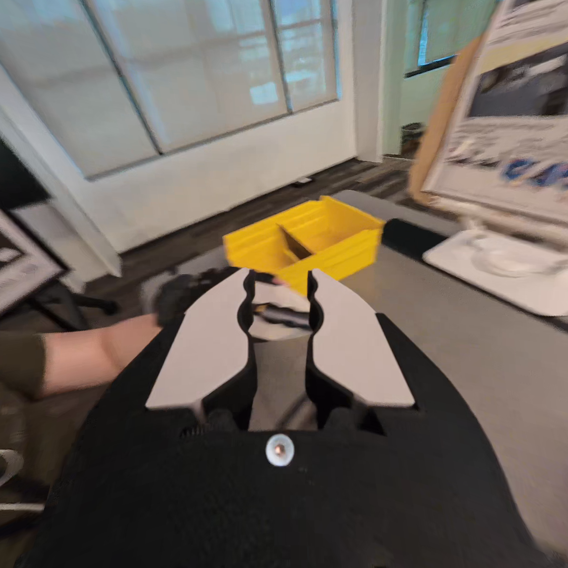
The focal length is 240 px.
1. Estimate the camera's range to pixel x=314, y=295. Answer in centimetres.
10 cm
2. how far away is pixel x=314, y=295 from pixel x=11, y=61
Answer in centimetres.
304 cm
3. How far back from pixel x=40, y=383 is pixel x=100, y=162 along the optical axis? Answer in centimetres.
185 cm
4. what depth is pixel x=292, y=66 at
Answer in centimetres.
258 cm
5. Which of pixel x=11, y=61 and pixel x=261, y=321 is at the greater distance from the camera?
pixel x=11, y=61
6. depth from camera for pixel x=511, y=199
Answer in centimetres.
33 cm
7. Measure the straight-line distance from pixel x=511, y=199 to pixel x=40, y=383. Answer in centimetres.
73 cm
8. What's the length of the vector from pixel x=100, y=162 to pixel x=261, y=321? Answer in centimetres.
280 cm
